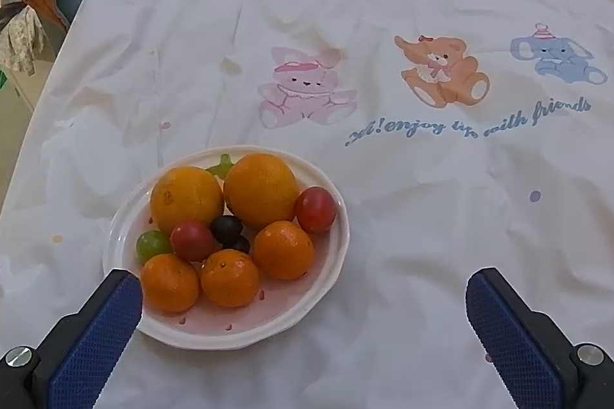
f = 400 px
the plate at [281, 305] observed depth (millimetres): 264
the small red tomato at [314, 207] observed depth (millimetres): 292
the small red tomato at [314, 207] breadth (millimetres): 31
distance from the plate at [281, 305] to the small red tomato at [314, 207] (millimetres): 76
